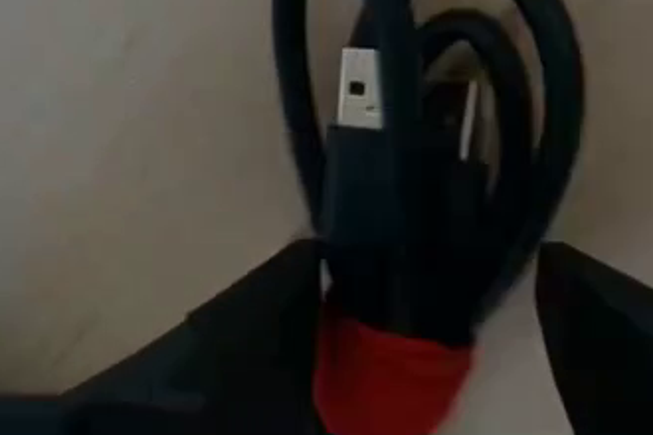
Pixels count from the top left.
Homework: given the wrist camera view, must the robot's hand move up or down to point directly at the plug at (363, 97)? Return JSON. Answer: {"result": "up"}
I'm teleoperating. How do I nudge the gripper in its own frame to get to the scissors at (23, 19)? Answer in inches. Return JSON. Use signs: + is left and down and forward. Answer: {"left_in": null, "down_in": null, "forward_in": null}
